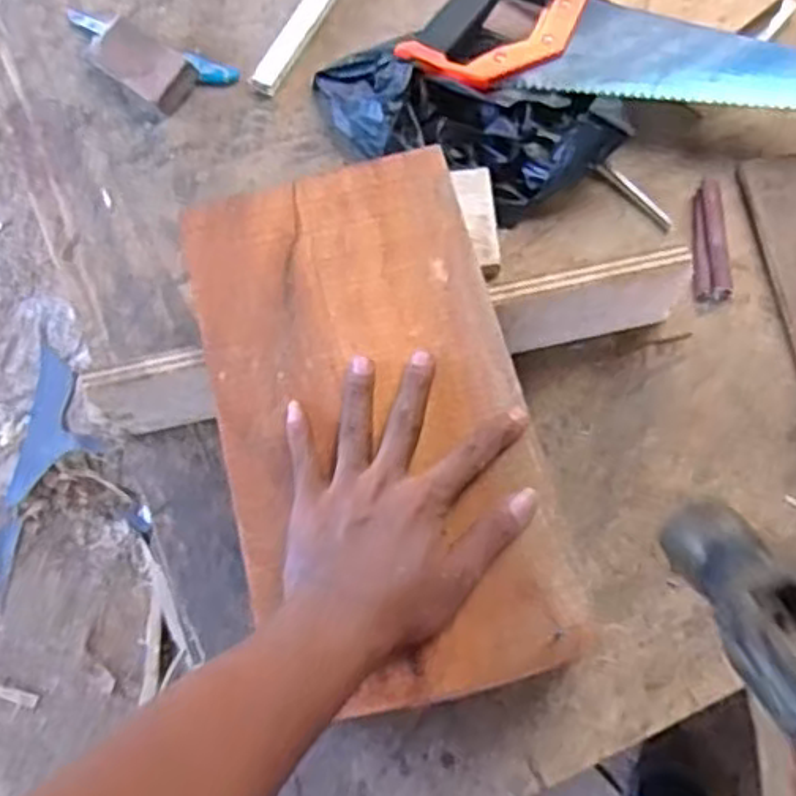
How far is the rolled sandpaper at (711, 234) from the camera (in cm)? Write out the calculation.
Opposite edges: (703, 180), (716, 304)
Real span ≈ 10.0 cm
Apparent span = √((716 - 703)² + (304 - 180)²) = 125 px
Focal length ≈ 910 px
Distance = focal length · real span / apparent span = 910 · 10.0 / 125 = 72.8 cm
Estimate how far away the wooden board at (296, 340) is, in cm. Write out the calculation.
Opposite edges: (299, 179), (449, 700)
Real span ≈ 34.5 cm
Apparent span = √((449 - 299)² + (700 - 179)²) = 542 px
Distance = focal length · real span / apparent span = 910 · 34.5 / 542 = 57.9 cm
